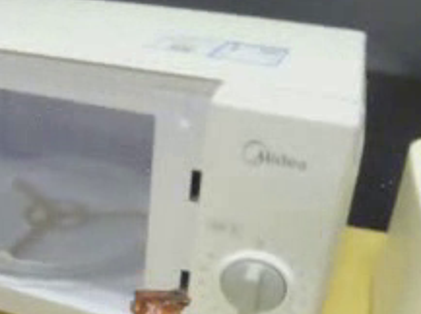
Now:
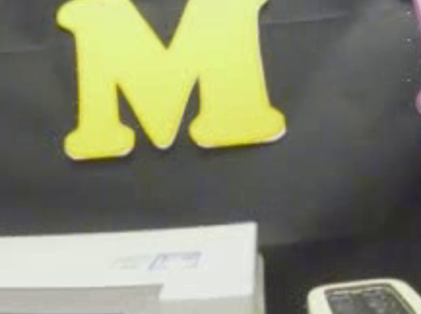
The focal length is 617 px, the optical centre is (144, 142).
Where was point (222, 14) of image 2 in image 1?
out of view
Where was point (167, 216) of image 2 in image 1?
[252, 4]
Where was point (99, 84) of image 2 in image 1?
out of view
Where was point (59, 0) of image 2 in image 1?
out of view
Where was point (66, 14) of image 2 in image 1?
out of view
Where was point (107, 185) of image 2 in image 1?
out of view
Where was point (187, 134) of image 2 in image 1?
out of view
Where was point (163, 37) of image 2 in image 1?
out of view
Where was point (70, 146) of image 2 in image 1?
out of view
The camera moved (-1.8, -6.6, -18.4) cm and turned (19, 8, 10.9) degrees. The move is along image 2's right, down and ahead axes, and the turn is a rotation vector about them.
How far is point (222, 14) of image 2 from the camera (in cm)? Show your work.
Same point in image 1: out of view, so can't triangulate
Depth by eye: about 96.5 cm
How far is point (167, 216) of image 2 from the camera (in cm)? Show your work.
Same point in image 1: (252, 4)
Lens distortion: too large to triangulate
Depth by eye: about 96.7 cm
